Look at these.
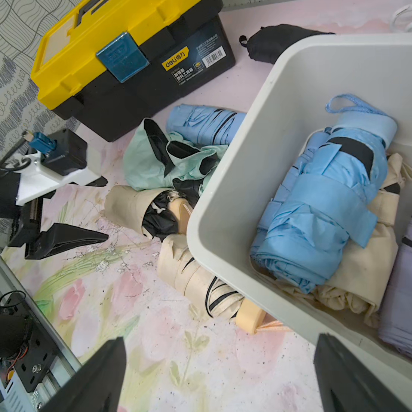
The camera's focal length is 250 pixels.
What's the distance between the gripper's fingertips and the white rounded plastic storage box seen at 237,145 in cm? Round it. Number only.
16

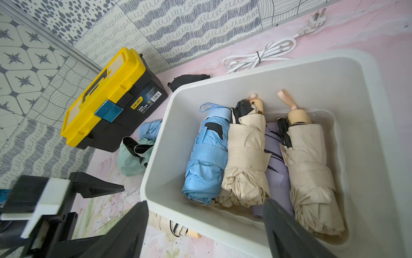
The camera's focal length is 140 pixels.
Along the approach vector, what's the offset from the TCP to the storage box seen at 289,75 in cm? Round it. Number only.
15

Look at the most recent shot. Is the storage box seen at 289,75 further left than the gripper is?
no

